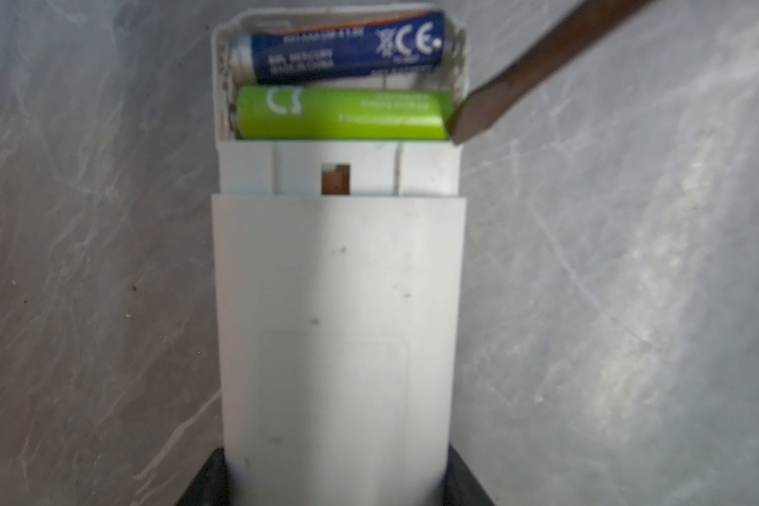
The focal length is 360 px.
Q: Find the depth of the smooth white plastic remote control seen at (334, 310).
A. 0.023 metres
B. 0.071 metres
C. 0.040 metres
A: B. 0.071 metres
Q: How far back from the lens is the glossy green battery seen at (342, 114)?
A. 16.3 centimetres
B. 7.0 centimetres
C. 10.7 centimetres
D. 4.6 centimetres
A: B. 7.0 centimetres
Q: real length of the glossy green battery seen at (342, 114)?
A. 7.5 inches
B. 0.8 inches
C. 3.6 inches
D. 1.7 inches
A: D. 1.7 inches
